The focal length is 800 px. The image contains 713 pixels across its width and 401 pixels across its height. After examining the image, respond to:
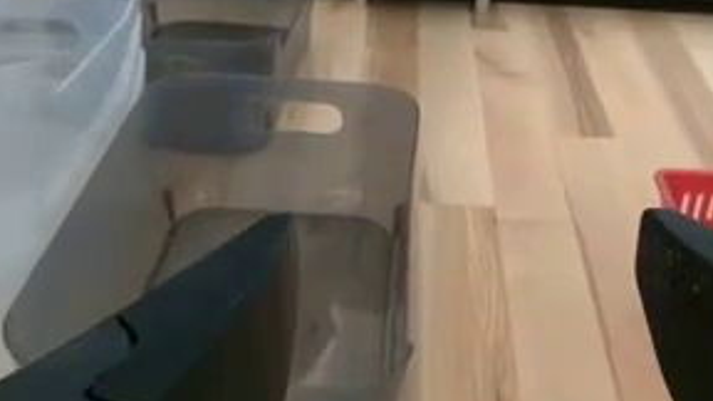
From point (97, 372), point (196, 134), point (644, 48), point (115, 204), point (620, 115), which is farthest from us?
point (644, 48)

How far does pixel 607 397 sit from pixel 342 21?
0.406 meters

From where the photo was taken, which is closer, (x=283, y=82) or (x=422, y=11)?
(x=283, y=82)

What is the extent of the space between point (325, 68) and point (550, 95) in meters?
0.172

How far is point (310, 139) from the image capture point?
0.442m

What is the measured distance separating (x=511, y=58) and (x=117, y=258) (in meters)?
0.371

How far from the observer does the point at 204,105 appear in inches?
16.82

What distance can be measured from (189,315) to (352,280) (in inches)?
13.75

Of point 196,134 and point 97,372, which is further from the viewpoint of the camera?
point 196,134

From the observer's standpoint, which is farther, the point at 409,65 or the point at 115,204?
the point at 409,65

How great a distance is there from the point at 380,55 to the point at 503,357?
30.8cm

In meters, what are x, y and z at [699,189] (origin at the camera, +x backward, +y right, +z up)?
(-0.409, 0.178, 0.006)

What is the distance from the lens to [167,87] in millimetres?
416

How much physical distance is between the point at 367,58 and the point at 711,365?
55.2 centimetres

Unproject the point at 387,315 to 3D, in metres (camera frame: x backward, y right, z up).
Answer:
(-0.404, 0.016, -0.056)

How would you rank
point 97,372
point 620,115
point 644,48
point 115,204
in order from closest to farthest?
point 97,372 → point 115,204 → point 620,115 → point 644,48

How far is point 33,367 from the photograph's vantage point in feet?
0.226

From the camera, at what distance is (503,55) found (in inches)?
25.08

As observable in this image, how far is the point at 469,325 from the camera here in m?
0.406

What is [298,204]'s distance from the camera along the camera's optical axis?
0.477 metres

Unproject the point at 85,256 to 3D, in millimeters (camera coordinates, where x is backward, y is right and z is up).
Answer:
(-350, -114, -23)

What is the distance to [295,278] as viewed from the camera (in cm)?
10.4

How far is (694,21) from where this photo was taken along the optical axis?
707 mm
